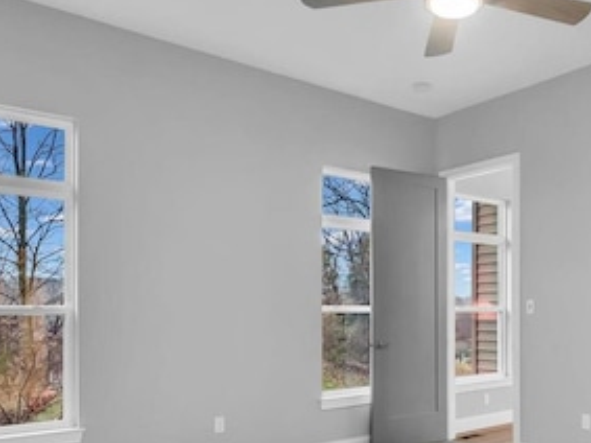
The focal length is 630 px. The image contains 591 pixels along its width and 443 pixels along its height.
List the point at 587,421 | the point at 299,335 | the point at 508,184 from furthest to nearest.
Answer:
the point at 508,184, the point at 299,335, the point at 587,421

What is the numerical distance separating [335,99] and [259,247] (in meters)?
1.40

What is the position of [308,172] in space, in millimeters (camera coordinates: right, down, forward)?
(128, -363, 5106)

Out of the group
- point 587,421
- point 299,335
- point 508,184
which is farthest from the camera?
point 508,184

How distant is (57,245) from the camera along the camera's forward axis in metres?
4.26

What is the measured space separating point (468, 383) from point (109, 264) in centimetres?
355

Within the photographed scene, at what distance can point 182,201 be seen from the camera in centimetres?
457

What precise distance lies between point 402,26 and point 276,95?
1.30m

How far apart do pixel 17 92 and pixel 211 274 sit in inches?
59.4

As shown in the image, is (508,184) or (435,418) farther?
(508,184)

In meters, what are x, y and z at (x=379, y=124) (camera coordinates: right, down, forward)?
(0.74, -0.81, 5.54)

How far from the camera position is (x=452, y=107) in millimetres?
5548

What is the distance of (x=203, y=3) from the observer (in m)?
4.02

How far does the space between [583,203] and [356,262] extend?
196 centimetres

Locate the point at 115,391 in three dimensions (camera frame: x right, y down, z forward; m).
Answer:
(-1.08, 1.08, 4.20)

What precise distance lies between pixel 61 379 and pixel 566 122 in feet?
12.5

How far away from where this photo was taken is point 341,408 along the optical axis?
16.4ft

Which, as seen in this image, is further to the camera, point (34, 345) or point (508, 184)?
point (508, 184)

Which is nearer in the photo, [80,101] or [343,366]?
[80,101]

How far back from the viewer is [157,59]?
182 inches

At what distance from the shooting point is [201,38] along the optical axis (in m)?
4.55

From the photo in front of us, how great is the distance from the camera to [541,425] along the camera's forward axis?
174 inches

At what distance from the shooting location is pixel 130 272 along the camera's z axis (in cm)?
434
